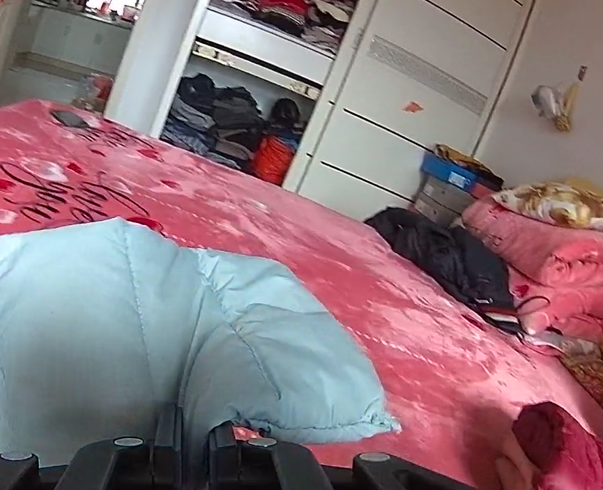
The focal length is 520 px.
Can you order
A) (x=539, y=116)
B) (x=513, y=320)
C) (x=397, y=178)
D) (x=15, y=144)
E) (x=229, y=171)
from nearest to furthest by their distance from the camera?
(x=15, y=144) < (x=513, y=320) < (x=229, y=171) < (x=539, y=116) < (x=397, y=178)

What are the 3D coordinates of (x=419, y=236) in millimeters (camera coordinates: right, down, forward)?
(333, -27, 1441)

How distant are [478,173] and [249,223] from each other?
1556mm

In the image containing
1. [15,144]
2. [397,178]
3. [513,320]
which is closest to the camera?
[15,144]

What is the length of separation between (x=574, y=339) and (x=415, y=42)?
1652 mm

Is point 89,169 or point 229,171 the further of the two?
point 229,171

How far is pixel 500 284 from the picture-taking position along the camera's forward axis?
128.8 centimetres

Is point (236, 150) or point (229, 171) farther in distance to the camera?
point (236, 150)

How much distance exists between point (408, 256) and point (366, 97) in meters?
1.238

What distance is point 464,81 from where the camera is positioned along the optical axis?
245.4 cm

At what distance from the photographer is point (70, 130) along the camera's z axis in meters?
1.173

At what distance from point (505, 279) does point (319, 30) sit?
1.613m

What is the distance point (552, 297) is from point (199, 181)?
0.932m

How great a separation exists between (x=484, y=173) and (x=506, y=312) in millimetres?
1224

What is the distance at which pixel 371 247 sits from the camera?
138.1 centimetres

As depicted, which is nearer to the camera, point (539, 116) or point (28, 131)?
point (28, 131)

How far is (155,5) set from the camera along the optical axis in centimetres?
245.8

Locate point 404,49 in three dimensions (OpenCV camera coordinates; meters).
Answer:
(0.529, -0.943, 2.367)

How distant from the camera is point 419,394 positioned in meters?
0.712

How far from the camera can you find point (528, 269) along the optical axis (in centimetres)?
127.4

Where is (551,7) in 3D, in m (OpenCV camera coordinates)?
(1.350, -1.228, 2.269)

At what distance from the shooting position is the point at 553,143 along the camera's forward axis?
2.084 m

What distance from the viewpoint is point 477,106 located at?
98.71 inches
